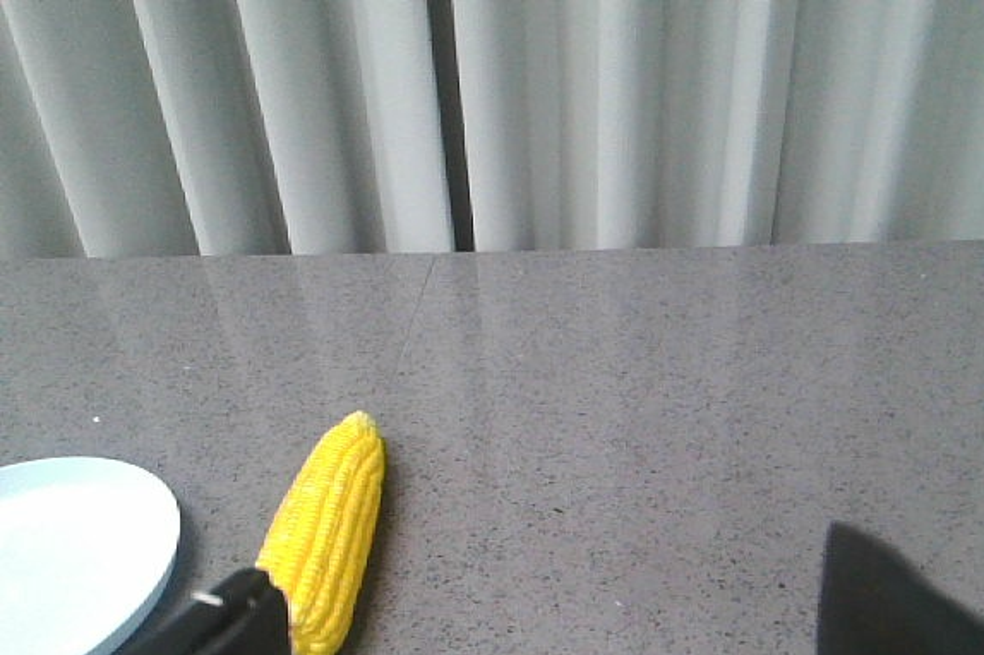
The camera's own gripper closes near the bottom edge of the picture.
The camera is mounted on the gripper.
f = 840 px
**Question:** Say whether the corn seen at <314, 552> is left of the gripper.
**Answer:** yes

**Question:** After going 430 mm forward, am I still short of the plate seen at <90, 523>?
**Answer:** no

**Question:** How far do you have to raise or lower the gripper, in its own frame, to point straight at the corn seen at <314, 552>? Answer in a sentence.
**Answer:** For the arm to point straight at the corn seen at <314, 552>, its up/down shift in the gripper frame is 136 mm down.

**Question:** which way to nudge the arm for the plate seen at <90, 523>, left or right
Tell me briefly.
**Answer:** Should be left.

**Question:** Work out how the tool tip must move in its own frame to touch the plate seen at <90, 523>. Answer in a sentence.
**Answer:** The gripper should go 260 mm left, 166 mm down and 321 mm forward.

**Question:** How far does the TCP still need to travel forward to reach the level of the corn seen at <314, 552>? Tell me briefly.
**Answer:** Looks like 242 mm.

